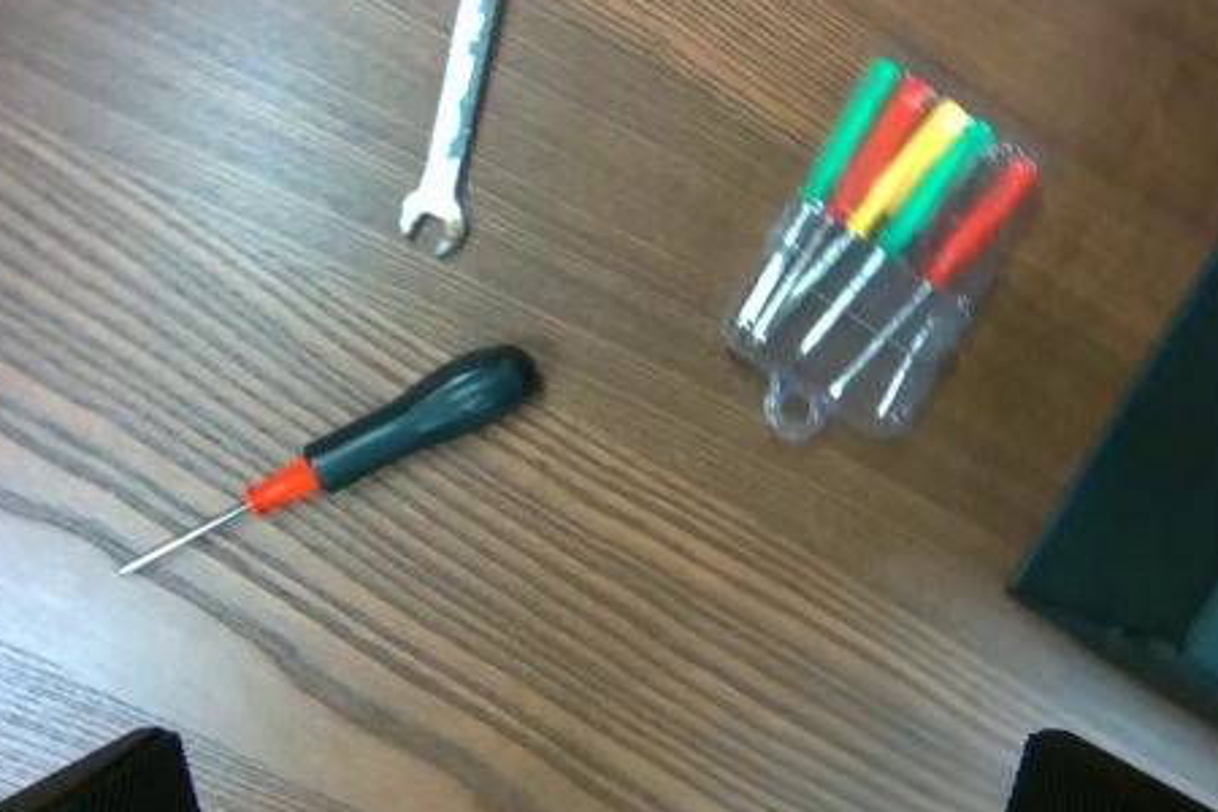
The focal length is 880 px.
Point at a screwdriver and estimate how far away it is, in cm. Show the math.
Pixel: (475, 391)
Endpoints: (123, 566), (533, 362)
Apparent span = sqrt((533 - 123)^2 + (566 - 362)^2) = 458 px
Actual span ≈ 14.8 cm
Depth = focal length * actual span / apparent span = 880 * 14.8 / 458 = 28.4 cm
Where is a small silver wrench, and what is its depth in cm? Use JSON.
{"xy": [437, 198], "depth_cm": 28.2}
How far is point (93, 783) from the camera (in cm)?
7.8
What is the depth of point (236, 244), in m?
0.280
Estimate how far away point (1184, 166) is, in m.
0.312
